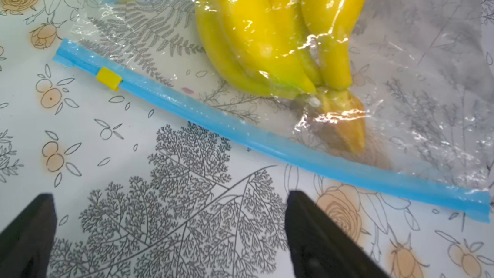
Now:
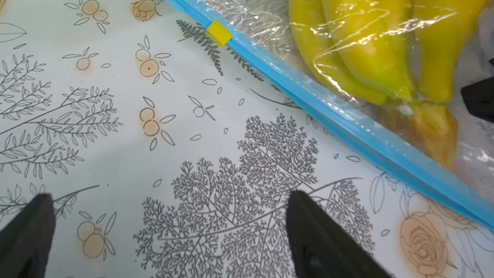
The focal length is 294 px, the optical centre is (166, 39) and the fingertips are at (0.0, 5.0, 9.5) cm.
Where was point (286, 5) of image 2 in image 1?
[193, 4]
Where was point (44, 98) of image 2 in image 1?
out of view
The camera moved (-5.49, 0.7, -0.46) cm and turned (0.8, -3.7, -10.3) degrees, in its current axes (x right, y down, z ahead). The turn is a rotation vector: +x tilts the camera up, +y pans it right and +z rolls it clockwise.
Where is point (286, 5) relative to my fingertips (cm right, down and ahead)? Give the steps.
Same point in image 1: (193, 4)
Lens distortion: small
With the camera's turn undone = (193, 4) rotated by (-0.8, 3.7, 10.3) degrees = (218, 15)
Disparity in x = 218 − 286 = -68 px
Pixels from centre = 218 − 166 = 52 px
Depth = (focal length × move right − pixels from centre × move ahead) ÷ disparity = (294 × (-5.49) − 52 × (-0.46)) ÷ (-68) = (-1614.06 − (-23.92)) ÷ (-68) = -1590.14 ÷ (-68) = 23.4 cm
Right of the camera ≈ 9.6 cm
Down from the camera ≈ -2.5 cm
Offset = (right, down, depth) − fingertips = (9.6, -2.5, 23.4) − (0.0, 5.0, 9.5) = (9.6, -7.5, 13.9) cm
If I closed now, would that point be between the fingertips? no
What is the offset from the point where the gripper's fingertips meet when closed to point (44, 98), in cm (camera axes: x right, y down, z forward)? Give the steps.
Same point in image 1: out of view, so can't triangulate
Estimated depth ≈ 17.8 cm
Right of the camera ≈ -7.4 cm
Down from the camera ≈ 3.4 cm
Offset = (right, down, depth) − fingertips = (-7.4, 3.4, 17.8) − (0.0, 5.0, 9.5) = (-7.4, -1.6, 8.3) cm
If I closed now, would that point be between the fingertips? no
